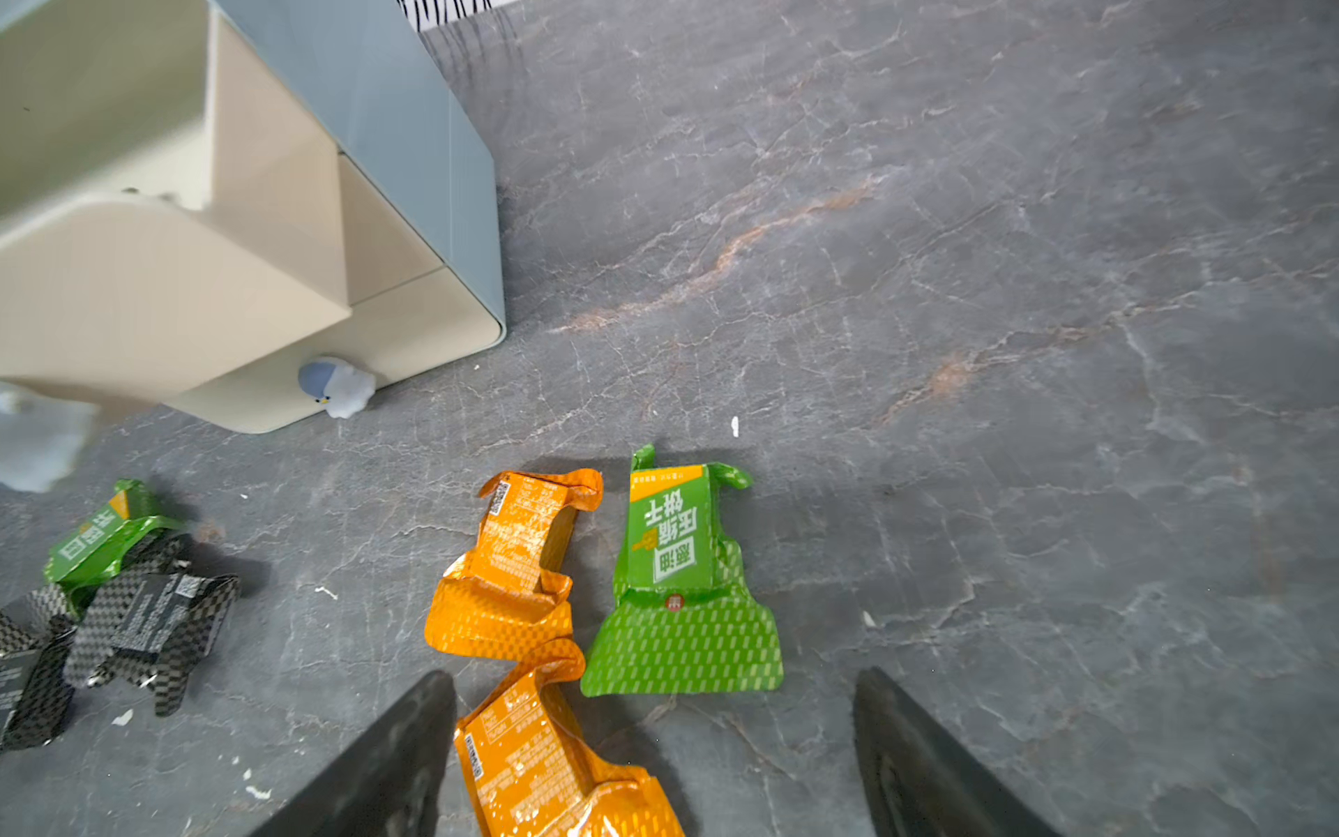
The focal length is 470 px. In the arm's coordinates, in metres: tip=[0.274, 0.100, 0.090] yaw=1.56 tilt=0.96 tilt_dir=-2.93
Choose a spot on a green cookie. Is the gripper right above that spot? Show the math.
Green cookie: at (678, 586)
Where the gripper would land: (719, 677)
Gap right in the image ≈ -0.012 m
Gap up in the image ≈ 0.026 m
Image right, in the arm's axes = (cos(yaw), sin(yaw)) = (cos(1.56), sin(1.56)) = (0.011, 1.000)
Image up, in the arm's axes = (-sin(yaw), cos(yaw)) = (-1.000, 0.011)
Move = gap right × image right + gap up × image up = -0.012 × (0.011, 1.000) + 0.026 × (-1.000, 0.011) = (-0.026, -0.012) m
New position = tip + move = (0.274, 0.100) + (-0.026, -0.012) = (0.248, 0.088) m
Length of the move = √((-0.026)² + (-0.012)²) = 0.029 m
Lined up (within 0.02 m)? 0.029 ≥ 0.02, so no
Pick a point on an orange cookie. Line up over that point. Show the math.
Orange cookie: at (544, 767)
Where the gripper would land: (719, 677)
Gap right in the image ≈ -0.058 m
Gap up in the image ≈ -0.026 m
Image right, in the arm's axes = (cos(yaw), sin(yaw)) = (cos(1.56), sin(1.56)) = (0.011, 1.000)
Image up, in the arm's axes = (-sin(yaw), cos(yaw)) = (-1.000, 0.011)
Move = gap right × image right + gap up × image up = -0.058 × (0.011, 1.000) + (-0.026) × (-1.000, 0.011) = (0.025, -0.058) m
New position = tip + move = (0.274, 0.100) + (0.025, -0.058) = (0.299, 0.042) m
Length of the move = √(0.025² + (-0.058)²) = 0.063 m
Lined up already (within 0.02 m)? 0.063 ≥ 0.02, so no
